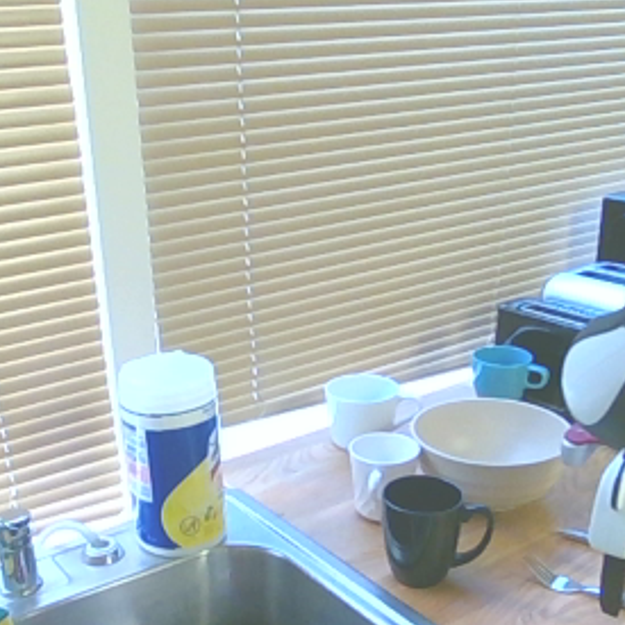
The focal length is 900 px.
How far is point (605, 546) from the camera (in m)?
0.759
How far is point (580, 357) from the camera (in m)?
0.659
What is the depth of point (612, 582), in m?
0.819
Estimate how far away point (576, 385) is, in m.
0.662
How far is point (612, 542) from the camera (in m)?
0.753
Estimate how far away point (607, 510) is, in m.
0.749
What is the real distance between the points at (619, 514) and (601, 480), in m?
0.031
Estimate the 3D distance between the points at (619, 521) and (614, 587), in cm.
10.7
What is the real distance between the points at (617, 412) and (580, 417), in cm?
3.4
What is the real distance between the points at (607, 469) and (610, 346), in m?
0.161
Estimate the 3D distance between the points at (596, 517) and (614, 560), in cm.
7.4
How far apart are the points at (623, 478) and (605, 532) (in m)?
0.051
